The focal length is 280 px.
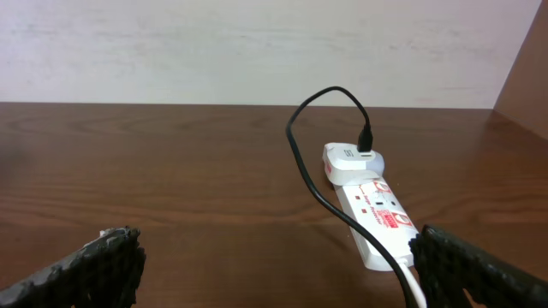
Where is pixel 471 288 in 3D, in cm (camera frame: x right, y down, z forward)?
(5.2, 3.5, 7.1)

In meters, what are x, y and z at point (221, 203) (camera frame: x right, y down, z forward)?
(-0.061, 0.062, 0.341)

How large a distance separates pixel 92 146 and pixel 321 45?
0.454m

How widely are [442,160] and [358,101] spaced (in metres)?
0.206

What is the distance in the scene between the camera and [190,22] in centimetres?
51.9

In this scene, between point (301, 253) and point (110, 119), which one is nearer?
point (301, 253)

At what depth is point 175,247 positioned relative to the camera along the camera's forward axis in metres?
0.283

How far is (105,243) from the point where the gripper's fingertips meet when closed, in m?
0.051

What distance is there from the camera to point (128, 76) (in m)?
0.564

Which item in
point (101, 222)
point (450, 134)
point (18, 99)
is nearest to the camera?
point (101, 222)

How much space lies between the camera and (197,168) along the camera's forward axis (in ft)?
1.319

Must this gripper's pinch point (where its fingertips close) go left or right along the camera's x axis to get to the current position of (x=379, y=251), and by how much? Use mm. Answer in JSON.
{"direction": "right", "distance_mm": 99}

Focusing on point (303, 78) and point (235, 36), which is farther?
point (303, 78)

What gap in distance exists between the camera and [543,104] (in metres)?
0.538

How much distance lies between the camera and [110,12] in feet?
1.638

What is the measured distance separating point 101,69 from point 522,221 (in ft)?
2.375

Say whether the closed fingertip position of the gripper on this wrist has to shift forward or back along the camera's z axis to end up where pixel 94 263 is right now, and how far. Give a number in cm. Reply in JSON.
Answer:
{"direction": "back", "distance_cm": 2.2}

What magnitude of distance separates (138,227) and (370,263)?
247 mm

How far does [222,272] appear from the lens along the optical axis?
26.0cm

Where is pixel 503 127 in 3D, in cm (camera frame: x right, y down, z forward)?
(45.9, -5.1, 54.3)

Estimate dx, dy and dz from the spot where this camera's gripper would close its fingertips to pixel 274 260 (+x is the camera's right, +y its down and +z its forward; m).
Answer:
(0.003, 0.071, 0.178)

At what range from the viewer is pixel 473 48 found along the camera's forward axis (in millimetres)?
575

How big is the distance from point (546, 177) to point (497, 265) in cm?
48.7

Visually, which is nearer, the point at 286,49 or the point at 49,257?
the point at 49,257

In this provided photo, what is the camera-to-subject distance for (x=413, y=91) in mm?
622

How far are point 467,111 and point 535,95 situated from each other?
4.45 inches

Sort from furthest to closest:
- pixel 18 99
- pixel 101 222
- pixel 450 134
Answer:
pixel 18 99
pixel 450 134
pixel 101 222
